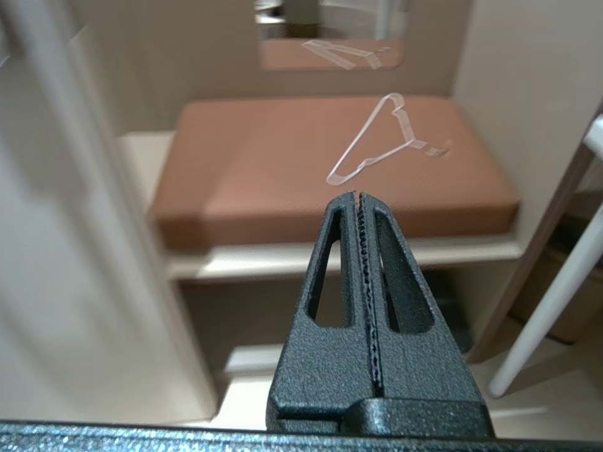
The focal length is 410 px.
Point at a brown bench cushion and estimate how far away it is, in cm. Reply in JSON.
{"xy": [266, 163], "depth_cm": 80.1}
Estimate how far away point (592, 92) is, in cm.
55.6
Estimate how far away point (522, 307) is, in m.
1.07
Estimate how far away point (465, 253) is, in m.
0.76
